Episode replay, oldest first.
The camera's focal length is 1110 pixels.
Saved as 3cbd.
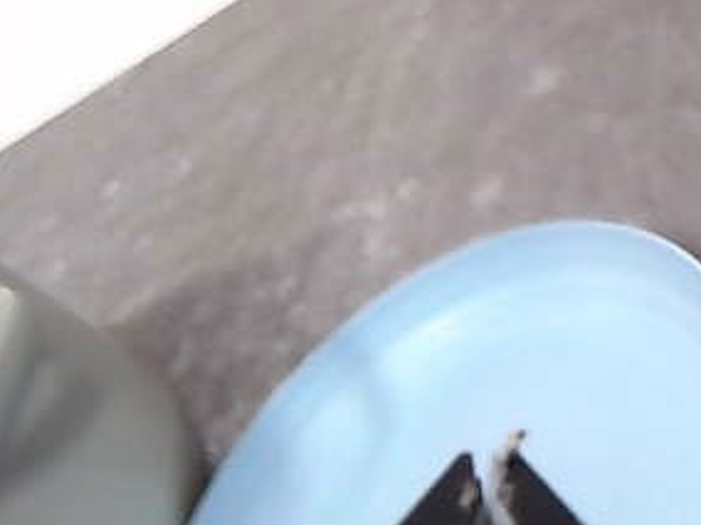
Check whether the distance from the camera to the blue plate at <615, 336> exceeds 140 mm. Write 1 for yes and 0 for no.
1
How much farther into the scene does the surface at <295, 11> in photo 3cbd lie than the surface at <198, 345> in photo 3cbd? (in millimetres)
~240 mm
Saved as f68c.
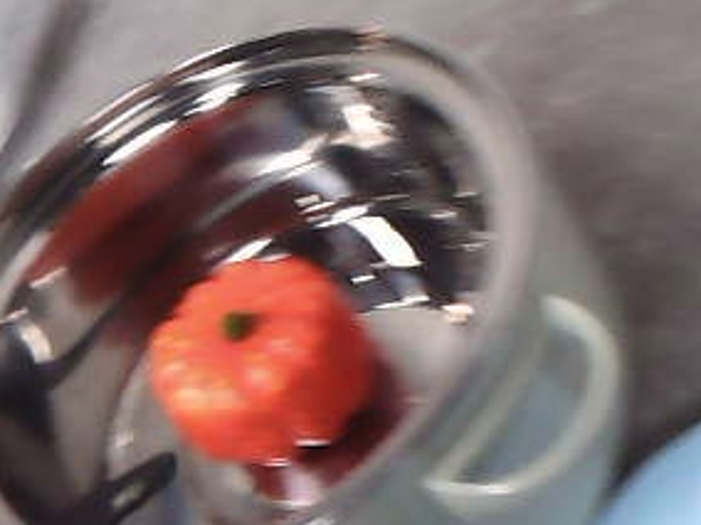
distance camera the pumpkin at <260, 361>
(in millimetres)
~394 mm
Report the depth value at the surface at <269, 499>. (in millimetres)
~433 mm
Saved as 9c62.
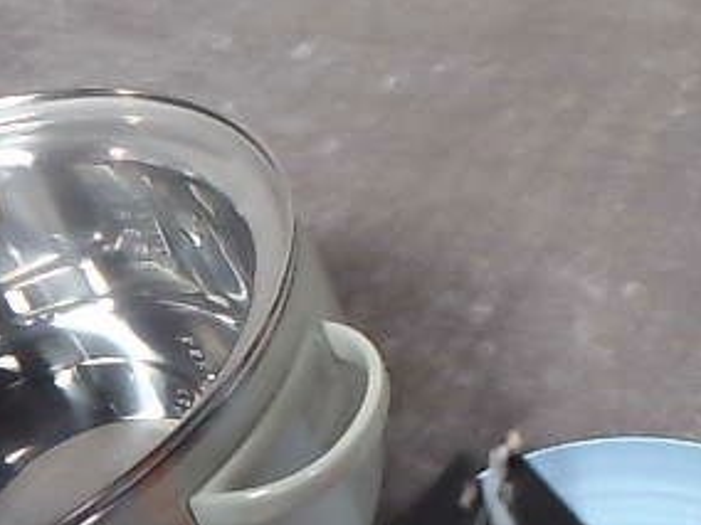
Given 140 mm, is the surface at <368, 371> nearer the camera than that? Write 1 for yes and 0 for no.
0
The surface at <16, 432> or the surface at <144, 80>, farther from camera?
the surface at <144, 80>
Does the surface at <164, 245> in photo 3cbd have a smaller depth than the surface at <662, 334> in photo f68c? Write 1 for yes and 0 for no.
0
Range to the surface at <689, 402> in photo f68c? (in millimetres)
~428 mm
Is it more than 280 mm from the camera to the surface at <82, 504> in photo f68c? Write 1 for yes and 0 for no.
0
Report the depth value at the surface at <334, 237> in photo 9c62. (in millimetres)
~575 mm
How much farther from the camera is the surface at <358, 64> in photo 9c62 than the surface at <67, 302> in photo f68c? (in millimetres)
251 mm
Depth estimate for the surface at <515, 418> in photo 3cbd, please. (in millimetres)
~340 mm
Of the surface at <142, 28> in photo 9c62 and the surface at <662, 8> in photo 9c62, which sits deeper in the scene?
the surface at <142, 28> in photo 9c62
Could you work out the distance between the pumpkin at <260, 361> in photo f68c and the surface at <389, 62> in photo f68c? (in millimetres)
~122 mm
